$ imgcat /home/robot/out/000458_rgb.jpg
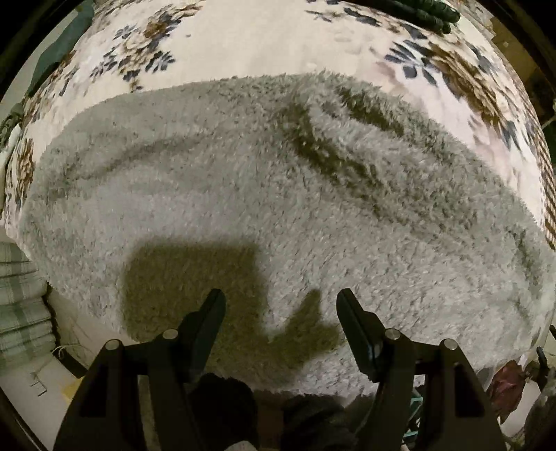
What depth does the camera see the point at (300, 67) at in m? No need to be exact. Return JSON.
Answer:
{"answer_m": 0.22}
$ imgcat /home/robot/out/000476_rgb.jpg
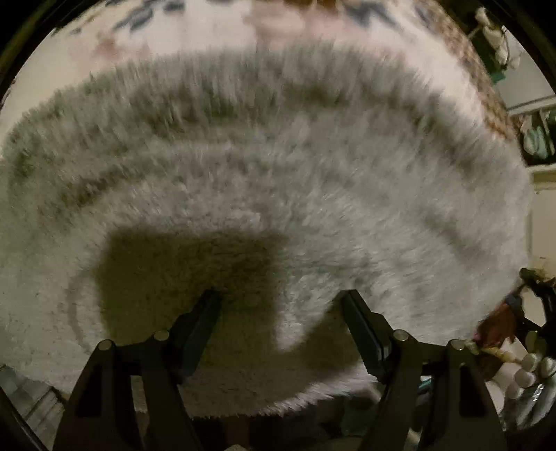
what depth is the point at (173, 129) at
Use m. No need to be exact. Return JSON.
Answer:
{"answer_m": 0.15}
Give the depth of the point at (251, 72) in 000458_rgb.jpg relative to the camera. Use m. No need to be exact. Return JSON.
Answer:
{"answer_m": 0.22}
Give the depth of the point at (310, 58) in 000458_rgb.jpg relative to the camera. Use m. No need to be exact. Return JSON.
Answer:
{"answer_m": 0.22}
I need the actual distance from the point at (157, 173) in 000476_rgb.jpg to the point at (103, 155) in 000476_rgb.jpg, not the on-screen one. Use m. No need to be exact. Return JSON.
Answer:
{"answer_m": 0.07}
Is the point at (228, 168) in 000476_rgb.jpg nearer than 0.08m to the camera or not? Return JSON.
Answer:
{"answer": false}
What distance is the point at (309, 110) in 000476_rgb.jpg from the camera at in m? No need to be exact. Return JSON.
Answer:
{"answer_m": 0.17}
